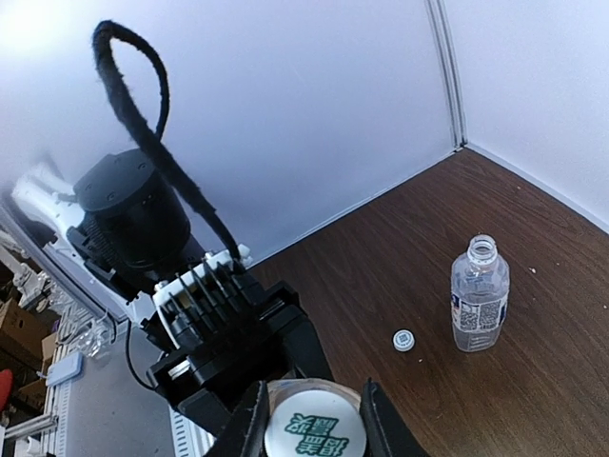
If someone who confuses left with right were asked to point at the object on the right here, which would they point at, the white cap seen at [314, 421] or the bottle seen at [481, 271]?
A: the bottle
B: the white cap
B

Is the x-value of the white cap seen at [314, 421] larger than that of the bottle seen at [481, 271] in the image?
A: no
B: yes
A

